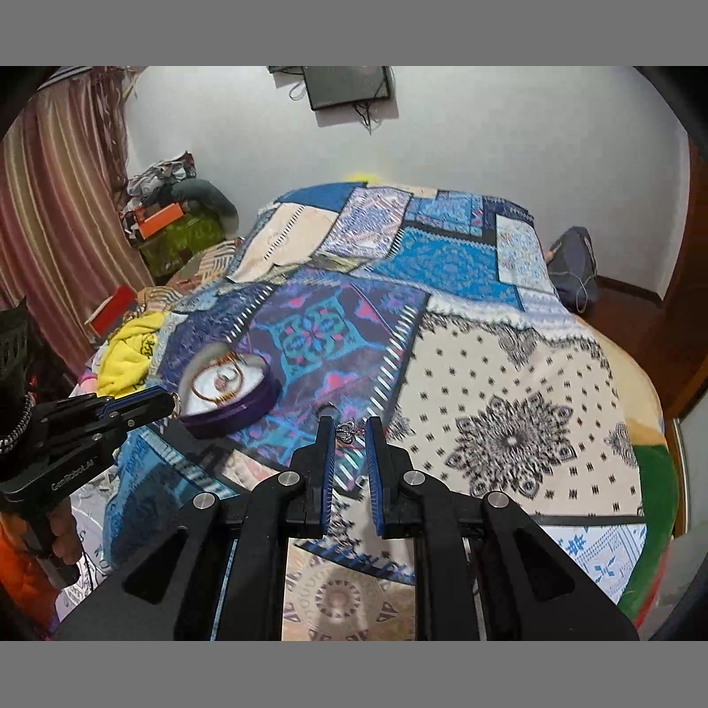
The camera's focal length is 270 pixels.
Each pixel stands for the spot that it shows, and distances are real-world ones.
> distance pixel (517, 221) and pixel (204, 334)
Somewhere around 705mm.
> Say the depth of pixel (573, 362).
I'd estimate 181mm.
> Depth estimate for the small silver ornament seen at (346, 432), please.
Looks like 222mm.
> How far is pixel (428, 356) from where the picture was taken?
Roughly 246mm.
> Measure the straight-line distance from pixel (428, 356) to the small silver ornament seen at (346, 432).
Roughly 101mm in a straight line.
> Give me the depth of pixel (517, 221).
Maybe 512mm.
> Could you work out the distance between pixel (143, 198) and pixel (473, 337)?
1859mm or so.
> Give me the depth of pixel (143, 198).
About 1096mm from the camera.
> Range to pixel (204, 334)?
Its depth is about 328mm.
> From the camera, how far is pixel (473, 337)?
Close to 245mm.
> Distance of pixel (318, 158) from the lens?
Maybe 1150mm.
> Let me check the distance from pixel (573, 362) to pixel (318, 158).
Approximately 1473mm.
